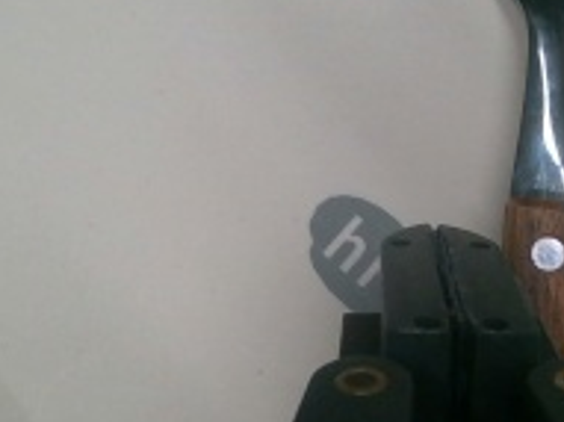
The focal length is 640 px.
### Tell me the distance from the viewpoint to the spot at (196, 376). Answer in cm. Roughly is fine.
I'd say 12 cm.

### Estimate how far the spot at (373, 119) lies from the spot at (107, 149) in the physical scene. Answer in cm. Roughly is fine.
They're about 6 cm apart.

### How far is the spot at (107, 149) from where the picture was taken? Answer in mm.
Close to 141 mm.

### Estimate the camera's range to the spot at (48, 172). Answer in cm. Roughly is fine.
Looks like 14 cm.

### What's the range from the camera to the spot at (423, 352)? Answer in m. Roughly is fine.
Approximately 0.07 m.

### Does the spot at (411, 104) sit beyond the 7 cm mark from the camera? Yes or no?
Yes

